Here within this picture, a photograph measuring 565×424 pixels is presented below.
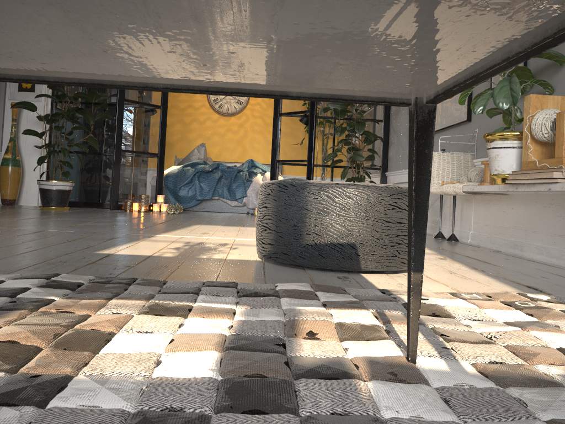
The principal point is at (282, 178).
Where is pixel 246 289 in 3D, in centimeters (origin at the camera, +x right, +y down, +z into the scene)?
(-10, 30, 133)

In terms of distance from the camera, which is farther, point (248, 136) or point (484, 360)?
point (248, 136)

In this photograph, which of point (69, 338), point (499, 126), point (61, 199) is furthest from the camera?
point (61, 199)

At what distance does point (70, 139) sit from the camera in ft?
17.6

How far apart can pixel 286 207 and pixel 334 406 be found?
127 cm

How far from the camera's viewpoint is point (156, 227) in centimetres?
349

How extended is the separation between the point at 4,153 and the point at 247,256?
4223 millimetres

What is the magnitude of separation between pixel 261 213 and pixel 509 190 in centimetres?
127

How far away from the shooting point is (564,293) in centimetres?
164

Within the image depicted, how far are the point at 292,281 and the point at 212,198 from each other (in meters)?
4.63

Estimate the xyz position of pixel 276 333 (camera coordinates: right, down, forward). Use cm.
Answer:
(-1, 30, 94)

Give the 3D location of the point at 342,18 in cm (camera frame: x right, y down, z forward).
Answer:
(6, -15, 46)

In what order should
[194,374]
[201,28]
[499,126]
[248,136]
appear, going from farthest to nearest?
[248,136] > [499,126] > [194,374] > [201,28]

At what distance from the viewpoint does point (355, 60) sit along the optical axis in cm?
60

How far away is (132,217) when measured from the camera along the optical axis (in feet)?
14.3

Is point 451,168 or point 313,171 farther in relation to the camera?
point 313,171

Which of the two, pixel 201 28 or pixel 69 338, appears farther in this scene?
pixel 69 338

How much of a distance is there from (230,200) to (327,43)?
5.68 metres

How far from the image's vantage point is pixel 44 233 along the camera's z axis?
8.80 feet

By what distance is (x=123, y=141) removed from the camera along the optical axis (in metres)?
5.33

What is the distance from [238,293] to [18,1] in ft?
3.10

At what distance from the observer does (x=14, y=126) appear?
5286 mm

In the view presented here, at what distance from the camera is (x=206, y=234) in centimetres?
312
